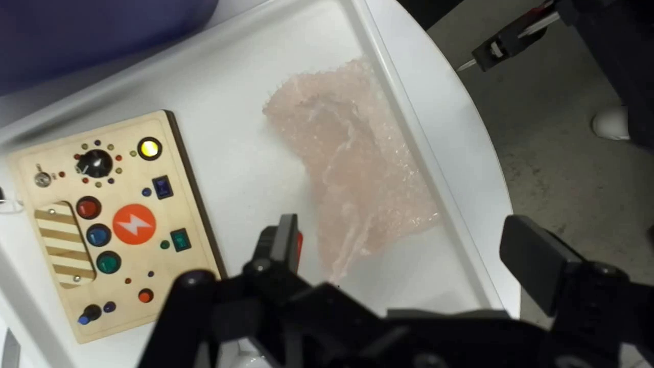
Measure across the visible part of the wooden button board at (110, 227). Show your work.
Actual span ≈ 15.9 cm
Edge pixels: (43, 250), (200, 198)
Apparent span = √((200 − 43)² + (250 − 198)²) = 165 px
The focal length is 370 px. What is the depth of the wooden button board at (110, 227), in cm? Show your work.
Depth = focal length × actual span / apparent span = 370 × 15.9 / 165 = 35.7 cm
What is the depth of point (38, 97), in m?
0.38
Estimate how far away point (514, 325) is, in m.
0.10
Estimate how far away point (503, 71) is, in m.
1.22
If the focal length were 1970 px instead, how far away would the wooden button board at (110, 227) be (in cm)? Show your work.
Depth = focal length × actual span / apparent span = 1970 × 15.9 / 165 = 189.8 cm
